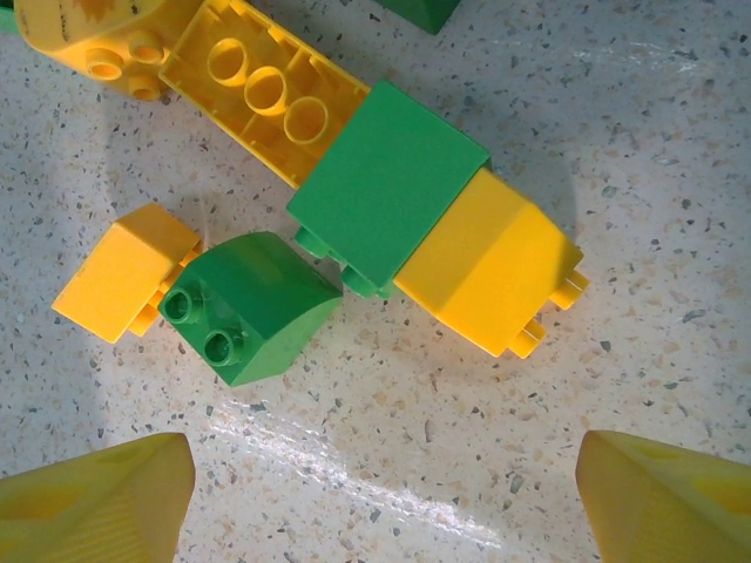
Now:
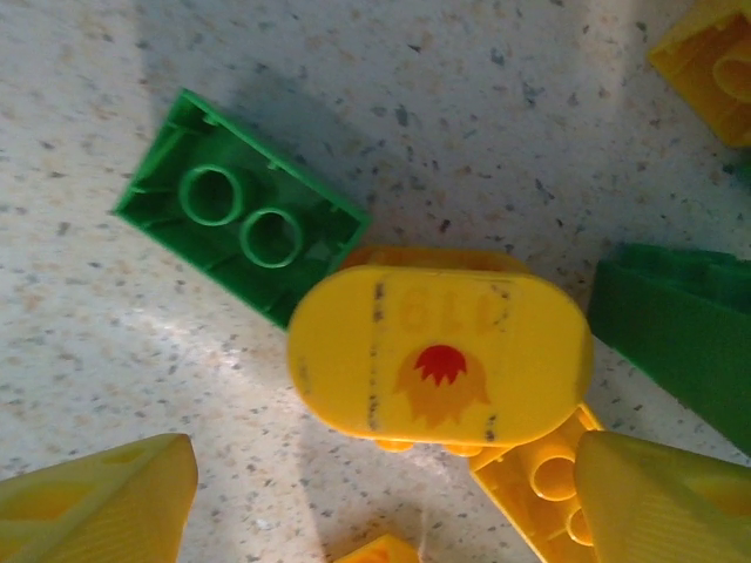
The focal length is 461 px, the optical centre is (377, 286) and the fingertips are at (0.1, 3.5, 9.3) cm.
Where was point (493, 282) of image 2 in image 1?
out of view
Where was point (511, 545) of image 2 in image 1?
[276, 208]
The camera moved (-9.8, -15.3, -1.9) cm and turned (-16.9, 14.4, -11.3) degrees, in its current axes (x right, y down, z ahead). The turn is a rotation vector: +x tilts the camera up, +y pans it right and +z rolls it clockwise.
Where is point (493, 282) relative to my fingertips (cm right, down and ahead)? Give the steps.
Match in image 1: out of view, so can't triangulate
Estimated depth ≈ 9.0 cm
Right of the camera = (x - centre x) * depth / focal length = (493 - 377) * 9.0 / 461 = 2.3 cm
Down from the camera = (y - centre y) * depth / focal length = (282 - 286) * 9.0 / 461 = -0.1 cm
Offset = (right, down, depth) - fingertips = (2.3, -0.1, 9.0) - (0.1, 3.5, 9.3) = (2.2, -3.6, -0.3) cm
Between the fingers? no
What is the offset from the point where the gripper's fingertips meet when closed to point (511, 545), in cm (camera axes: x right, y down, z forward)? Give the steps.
Match in image 1: (276, 208)
Lens distortion: small
Corrected for the turn = (276, 208) rotated by (16.9, -14.4, 11.3) degrees = (161, 4)
Disparity in y = 4 - 545 = -541 px
Pixels from centre = 4 - 286 = -282 px
Depth = (focal length * move down - pixels from centre * move ahead) / disparity = (461 * (-15.3) - (-282) * (-1.9)) / (-541) = (-7053.3 - 535.8) / (-541) = -7589.1 / (-541) = 14.0 cm
Right of the camera = (x - centre x) * depth / focal length = (511 - 377) * 14.0 / 461 = 4.1 cm
Down from the camera = (y - centre y) * depth / focal length = (545 - 286) * 14.0 / 461 = 7.9 cm
Offset = (right, down, depth) - fingertips = (4.1, 7.9, 14.0) - (0.1, 3.5, 9.3) = (4.0, 4.4, 4.7) cm
Between the fingers? no
